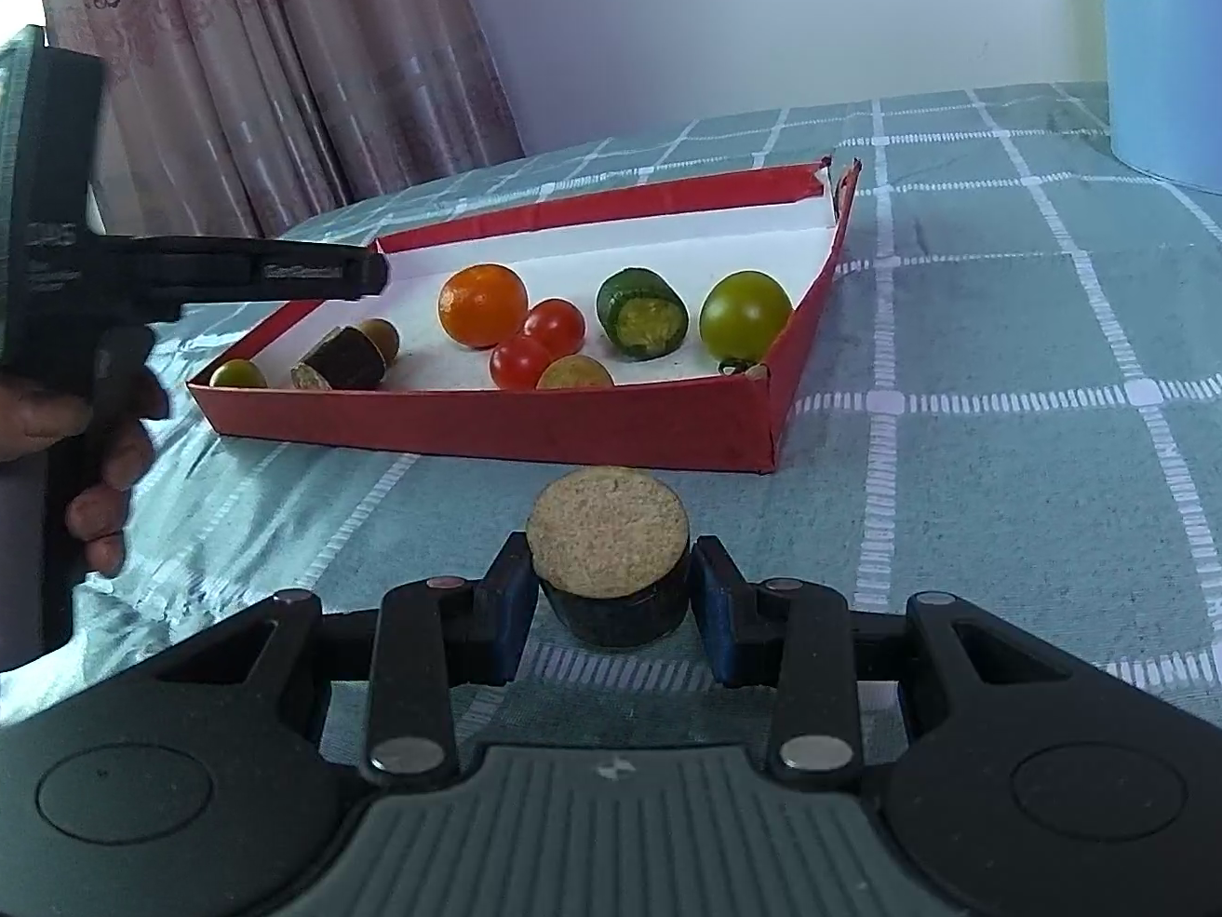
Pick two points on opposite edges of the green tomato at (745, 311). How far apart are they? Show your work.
Real size ~ 3.6 cm
Opposite edges: (713, 358), (770, 275)
Size in the image = sqrt((770 - 713)**2 + (358 - 275)**2) = 101 px
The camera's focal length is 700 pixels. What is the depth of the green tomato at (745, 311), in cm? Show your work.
Depth = focal length * real size / size in the image = 700 * 3.6 / 101 = 25.0 cm
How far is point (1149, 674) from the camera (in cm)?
10.6
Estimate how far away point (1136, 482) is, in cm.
15.0
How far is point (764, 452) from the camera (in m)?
0.201
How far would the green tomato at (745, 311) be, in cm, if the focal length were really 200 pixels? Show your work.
Depth = focal length * real size / size in the image = 200 * 3.6 / 101 = 7.1 cm
